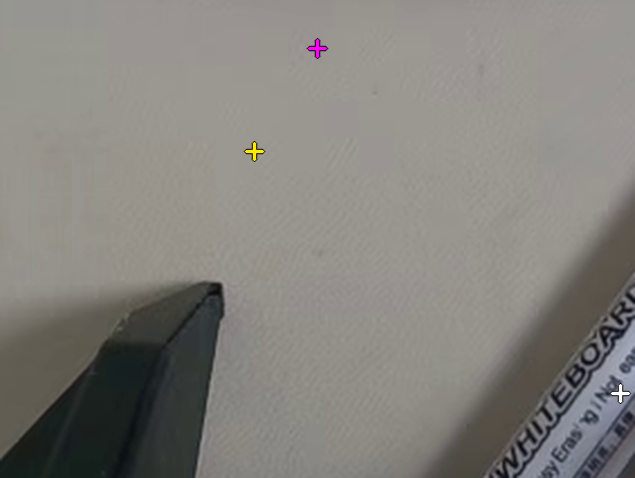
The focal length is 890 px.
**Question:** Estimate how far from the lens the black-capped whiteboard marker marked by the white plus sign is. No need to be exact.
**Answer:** Approximately 4 inches.

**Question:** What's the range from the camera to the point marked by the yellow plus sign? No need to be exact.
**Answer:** Approximately 5 inches.

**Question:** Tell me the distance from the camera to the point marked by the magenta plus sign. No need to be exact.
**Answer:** Approximately 5 inches.

